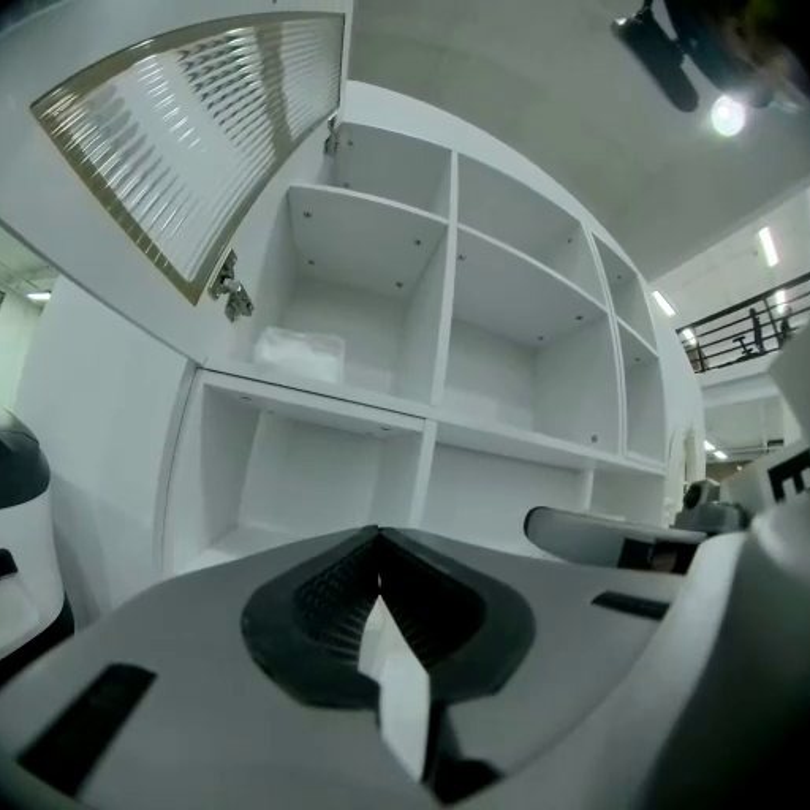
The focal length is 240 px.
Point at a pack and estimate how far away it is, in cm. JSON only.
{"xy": [299, 352], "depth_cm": 26.5}
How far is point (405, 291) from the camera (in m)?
0.529
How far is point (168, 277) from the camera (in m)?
0.148
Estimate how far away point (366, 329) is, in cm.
53.9
